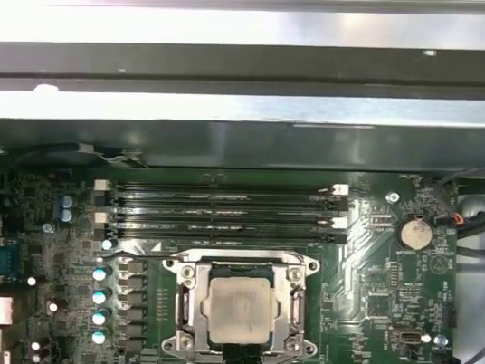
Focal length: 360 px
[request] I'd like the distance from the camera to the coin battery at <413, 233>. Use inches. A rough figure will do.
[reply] 9 in.
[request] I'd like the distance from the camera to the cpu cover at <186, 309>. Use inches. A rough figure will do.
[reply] 9 in.
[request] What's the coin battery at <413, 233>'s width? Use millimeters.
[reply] 24 mm.
